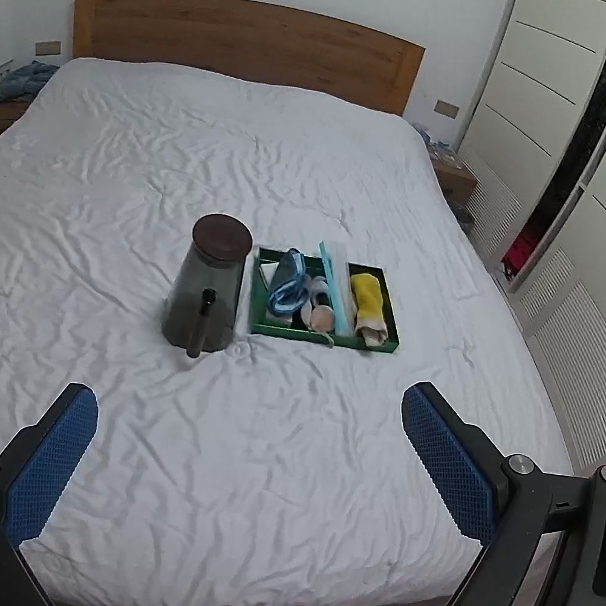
> For someone standing in front of the camera and facing it, is the jug to their right or left?
right
> Scanning this image left to right, as in English, would you reach the jug after or before the centre?
before
